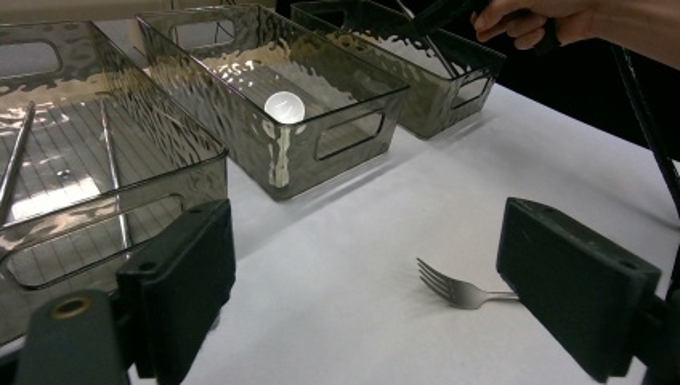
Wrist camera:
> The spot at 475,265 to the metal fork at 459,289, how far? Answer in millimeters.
Roughly 33 millimeters.
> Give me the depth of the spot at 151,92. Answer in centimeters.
It's roughly 27.7 centimeters from the lens.
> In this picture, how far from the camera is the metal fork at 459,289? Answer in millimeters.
I'd say 256 millimeters.
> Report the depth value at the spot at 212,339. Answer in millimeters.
Depth: 204 millimeters.
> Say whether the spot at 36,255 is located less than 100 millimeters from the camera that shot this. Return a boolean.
false
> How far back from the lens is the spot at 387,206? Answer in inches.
Approximately 12.4 inches.
